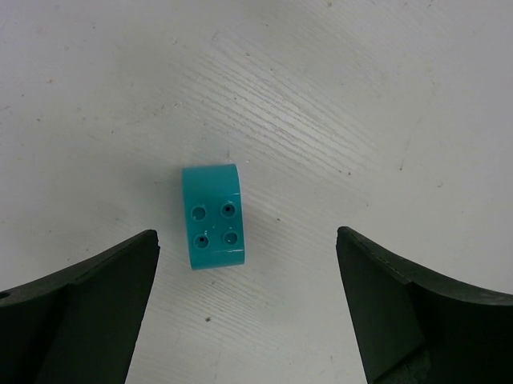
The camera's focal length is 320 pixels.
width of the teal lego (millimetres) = 31
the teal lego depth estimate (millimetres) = 174
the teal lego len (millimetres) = 59
